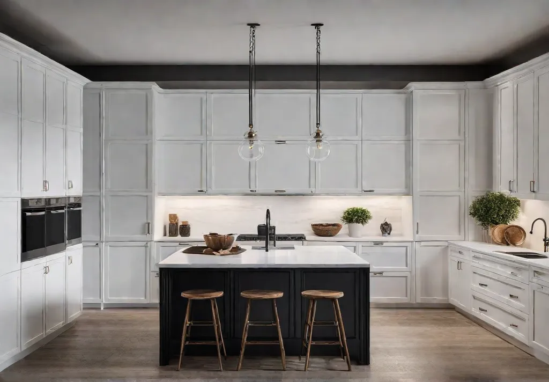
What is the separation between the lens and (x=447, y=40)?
479 cm

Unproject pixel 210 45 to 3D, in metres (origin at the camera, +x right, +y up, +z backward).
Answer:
(-0.70, 1.60, -4.96)

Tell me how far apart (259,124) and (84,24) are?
7.47 feet

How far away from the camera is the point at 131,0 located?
3775 millimetres

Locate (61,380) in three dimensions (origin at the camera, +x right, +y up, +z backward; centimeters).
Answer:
(-162, -144, -345)

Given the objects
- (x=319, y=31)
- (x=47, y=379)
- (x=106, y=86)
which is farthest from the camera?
(x=106, y=86)

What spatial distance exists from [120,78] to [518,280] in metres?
5.01

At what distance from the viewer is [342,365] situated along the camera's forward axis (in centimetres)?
370

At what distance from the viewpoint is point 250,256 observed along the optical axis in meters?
3.97

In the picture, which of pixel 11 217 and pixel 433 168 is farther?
pixel 433 168

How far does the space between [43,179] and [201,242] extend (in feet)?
6.76

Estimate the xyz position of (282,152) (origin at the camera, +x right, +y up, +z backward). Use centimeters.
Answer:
(11, 49, -576)

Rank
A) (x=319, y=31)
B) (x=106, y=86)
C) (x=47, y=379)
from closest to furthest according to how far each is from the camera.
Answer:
(x=47, y=379) → (x=319, y=31) → (x=106, y=86)

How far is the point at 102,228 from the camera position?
5.55m

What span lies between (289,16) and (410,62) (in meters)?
2.18

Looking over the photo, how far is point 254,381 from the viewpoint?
339 cm

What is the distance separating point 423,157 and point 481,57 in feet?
4.43

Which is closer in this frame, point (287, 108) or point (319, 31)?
point (319, 31)

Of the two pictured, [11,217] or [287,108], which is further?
[287,108]

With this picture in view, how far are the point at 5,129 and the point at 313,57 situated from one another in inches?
132

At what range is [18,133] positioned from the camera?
3805 mm

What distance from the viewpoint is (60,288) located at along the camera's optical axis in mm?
4508

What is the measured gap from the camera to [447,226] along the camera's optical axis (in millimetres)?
5578
